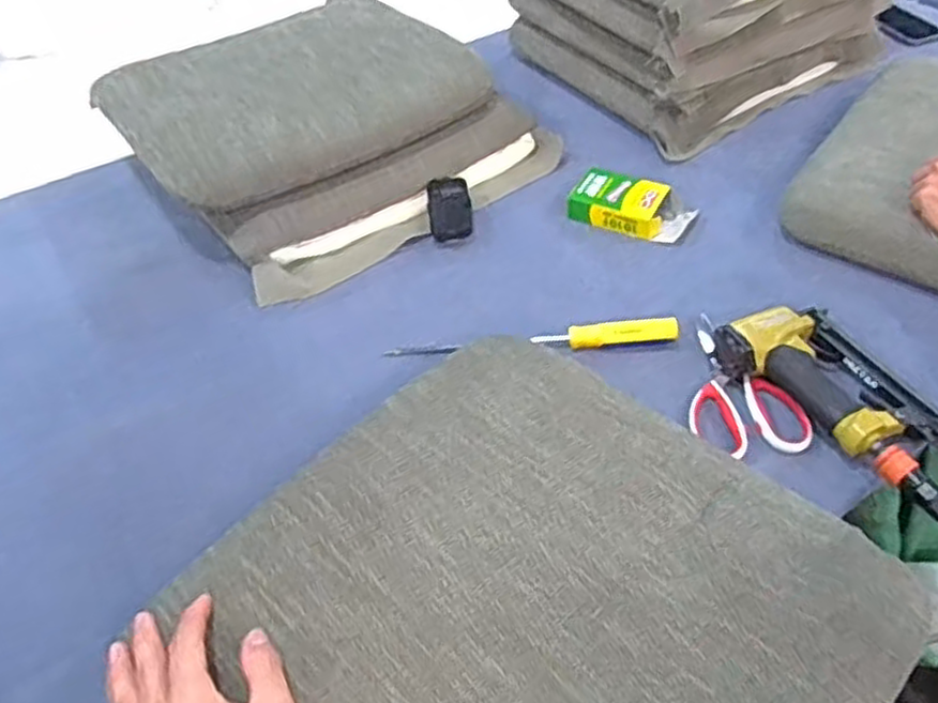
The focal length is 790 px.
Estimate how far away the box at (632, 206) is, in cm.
99.5
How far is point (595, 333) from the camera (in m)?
0.817
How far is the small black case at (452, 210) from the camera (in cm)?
100.7
